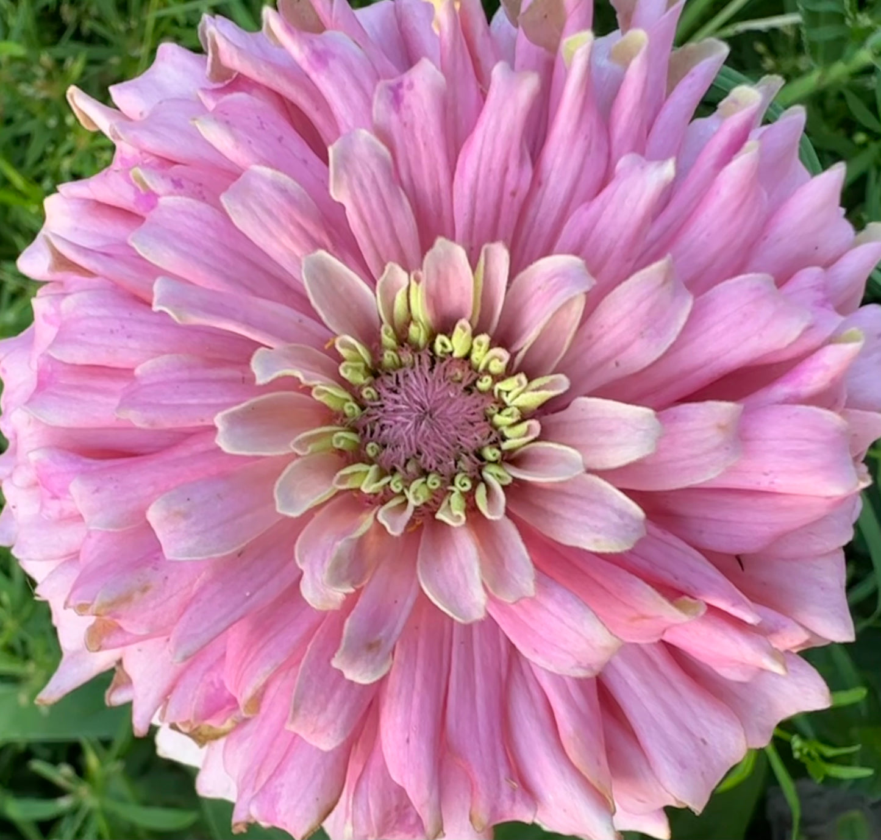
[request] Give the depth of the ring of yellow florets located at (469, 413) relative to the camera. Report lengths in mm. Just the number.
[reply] 167
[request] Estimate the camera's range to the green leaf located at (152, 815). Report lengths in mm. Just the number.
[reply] 233
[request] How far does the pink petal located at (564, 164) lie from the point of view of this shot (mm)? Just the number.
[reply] 160
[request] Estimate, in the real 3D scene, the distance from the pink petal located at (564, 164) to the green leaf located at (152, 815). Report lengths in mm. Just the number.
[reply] 130
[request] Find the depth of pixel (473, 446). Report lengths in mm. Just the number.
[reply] 167
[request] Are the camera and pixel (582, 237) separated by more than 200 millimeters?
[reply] no
